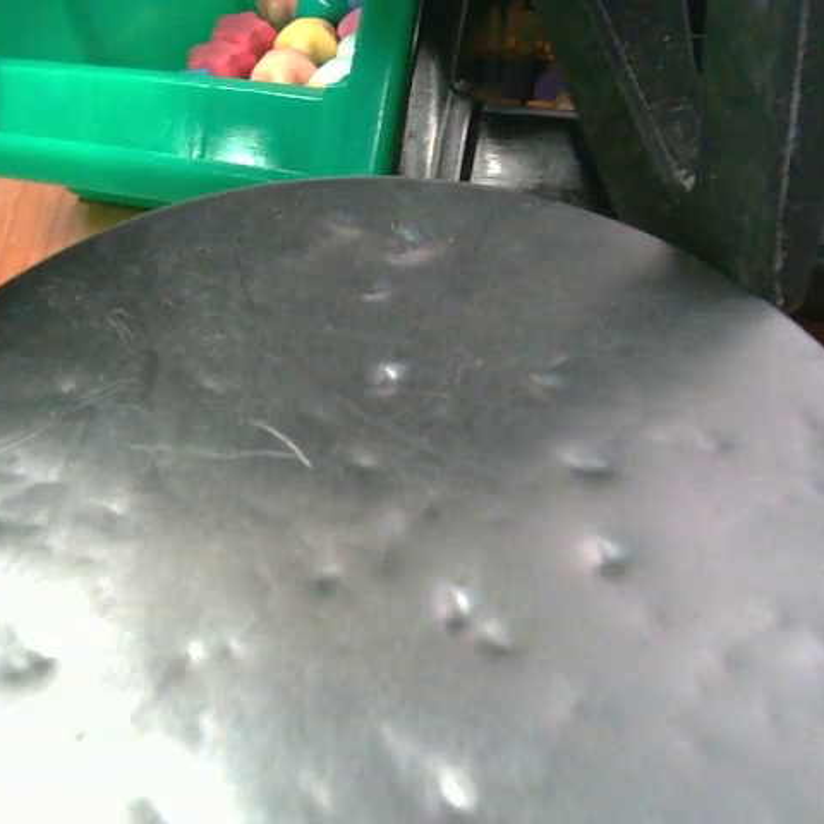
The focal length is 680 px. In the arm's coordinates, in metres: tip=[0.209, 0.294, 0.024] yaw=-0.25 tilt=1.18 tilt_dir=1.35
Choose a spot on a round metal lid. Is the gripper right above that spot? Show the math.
Round metal lid: pixel (369, 502)
Where the gripper would land: (372, 649)
Offset right in the picture ≈ 0.004 m
Offset up in the picture ≈ -0.009 m (measured in the arm's xy plane; from this camera angle, the point appears above the landing spot)
Picture right, in the arm's axes = (cos(yaw), sin(yaw)) = (cos(-0.25), sin(-0.25)) = (0.969, -0.247)
Picture up, in the arm's axes = (-sin(yaw), cos(yaw)) = (0.247, 0.969)
Move = offset right × picture right + offset up × picture up = 0.004 × (0.969, -0.247) + (-0.009) × (0.247, 0.969) = (0.002, -0.010) m
Target = tip + move = (0.209, 0.294) + (0.002, -0.010) = (0.211, 0.284) m
Length of the move = √(0.002² + (-0.010)²) = 0.010 m
Lined up (within 0.02 m)? 0.010 < 0.02, so yes
